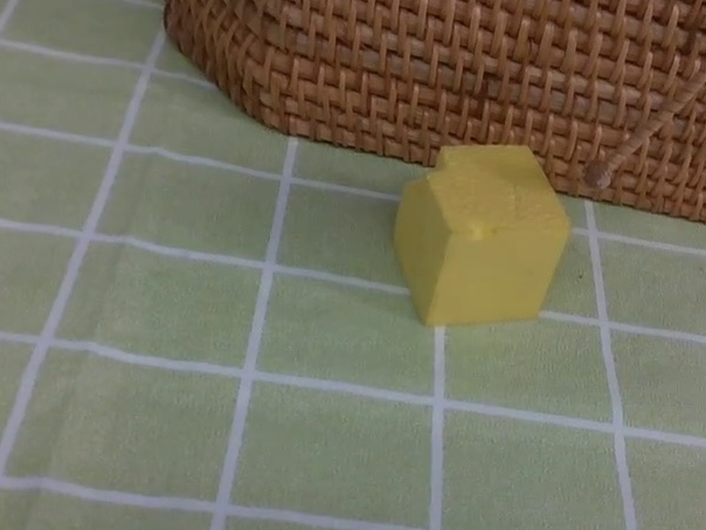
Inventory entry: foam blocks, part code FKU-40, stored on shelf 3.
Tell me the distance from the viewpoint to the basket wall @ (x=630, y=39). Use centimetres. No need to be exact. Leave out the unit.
29
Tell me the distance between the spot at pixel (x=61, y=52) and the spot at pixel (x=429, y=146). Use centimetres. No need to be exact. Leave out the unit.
11
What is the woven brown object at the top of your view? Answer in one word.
Basket
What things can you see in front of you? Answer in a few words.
A yellow block, a wicker basket and a checked tablecloth
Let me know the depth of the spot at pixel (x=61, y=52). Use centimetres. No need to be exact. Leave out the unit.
33
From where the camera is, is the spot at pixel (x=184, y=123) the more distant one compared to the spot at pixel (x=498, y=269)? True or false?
True
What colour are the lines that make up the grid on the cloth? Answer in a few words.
White
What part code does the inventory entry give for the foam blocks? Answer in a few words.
FKU-40
